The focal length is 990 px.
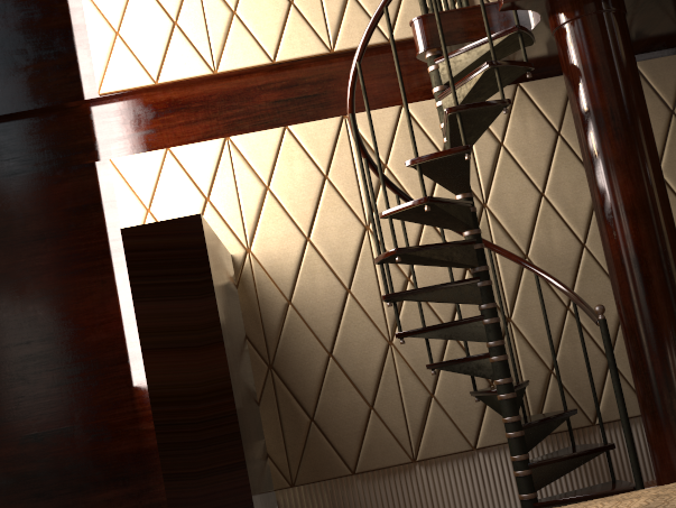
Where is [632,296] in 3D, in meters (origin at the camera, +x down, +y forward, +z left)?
(0.17, 4.05, -1.21)

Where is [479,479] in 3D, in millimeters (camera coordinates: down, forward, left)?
(1103, 4848, -692)

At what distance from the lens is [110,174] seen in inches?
198

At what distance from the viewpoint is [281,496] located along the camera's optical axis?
4.83 metres

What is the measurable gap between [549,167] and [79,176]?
2.38 meters

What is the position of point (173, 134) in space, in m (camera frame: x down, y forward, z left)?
(-0.62, 5.13, 0.85)

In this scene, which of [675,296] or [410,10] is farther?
[410,10]

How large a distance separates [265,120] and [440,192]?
3.20 ft

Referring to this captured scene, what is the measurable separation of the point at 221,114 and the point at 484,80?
1538mm

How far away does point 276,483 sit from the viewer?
189 inches

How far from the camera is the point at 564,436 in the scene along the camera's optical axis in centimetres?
488

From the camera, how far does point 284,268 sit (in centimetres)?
495

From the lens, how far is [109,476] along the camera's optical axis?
484 centimetres

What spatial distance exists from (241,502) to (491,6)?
7.99ft

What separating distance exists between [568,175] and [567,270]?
487mm

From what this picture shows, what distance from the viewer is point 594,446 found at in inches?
173

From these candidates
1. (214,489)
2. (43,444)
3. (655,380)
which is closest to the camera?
(214,489)

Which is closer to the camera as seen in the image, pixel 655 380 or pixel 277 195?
pixel 655 380

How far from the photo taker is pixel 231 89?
5163 millimetres

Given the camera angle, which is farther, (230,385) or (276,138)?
(276,138)

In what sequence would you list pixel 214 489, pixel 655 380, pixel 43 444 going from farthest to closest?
1. pixel 43 444
2. pixel 655 380
3. pixel 214 489

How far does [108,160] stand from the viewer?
5035 millimetres

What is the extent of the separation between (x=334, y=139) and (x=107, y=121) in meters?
1.18
